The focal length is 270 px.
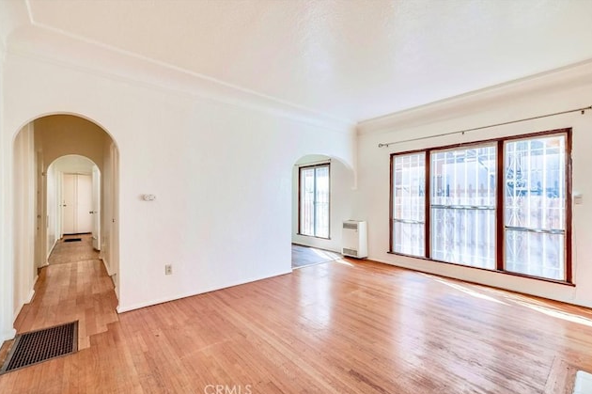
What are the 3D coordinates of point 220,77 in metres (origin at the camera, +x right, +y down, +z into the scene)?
(-0.97, -1.52, 3.51)

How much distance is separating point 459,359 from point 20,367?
357 centimetres

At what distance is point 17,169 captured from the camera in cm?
309

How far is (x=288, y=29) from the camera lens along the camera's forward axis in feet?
8.27

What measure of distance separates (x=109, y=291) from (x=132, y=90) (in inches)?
111

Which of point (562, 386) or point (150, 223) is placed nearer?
point (562, 386)

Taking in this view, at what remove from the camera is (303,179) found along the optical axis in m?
7.95

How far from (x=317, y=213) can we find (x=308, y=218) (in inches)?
15.0

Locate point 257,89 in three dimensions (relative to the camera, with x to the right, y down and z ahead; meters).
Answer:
(-0.55, -1.52, 3.90)

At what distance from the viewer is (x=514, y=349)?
2457mm

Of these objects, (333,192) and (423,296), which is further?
(333,192)

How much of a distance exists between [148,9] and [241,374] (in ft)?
9.91

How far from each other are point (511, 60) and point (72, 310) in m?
5.88

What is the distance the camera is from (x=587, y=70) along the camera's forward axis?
10.6ft

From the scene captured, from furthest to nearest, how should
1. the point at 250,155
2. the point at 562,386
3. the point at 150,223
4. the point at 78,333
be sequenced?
the point at 250,155 → the point at 150,223 → the point at 78,333 → the point at 562,386

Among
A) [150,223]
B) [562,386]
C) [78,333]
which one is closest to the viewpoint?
[562,386]

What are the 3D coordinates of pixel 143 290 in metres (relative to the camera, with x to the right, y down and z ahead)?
(-1.90, 1.16, 3.41)

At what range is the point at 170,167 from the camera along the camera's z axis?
361 cm

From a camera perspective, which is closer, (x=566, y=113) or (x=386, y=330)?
(x=386, y=330)

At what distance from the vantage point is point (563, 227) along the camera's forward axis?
3607 millimetres

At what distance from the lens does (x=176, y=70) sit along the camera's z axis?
3268mm

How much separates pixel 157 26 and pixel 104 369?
292 cm

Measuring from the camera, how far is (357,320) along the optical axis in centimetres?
304
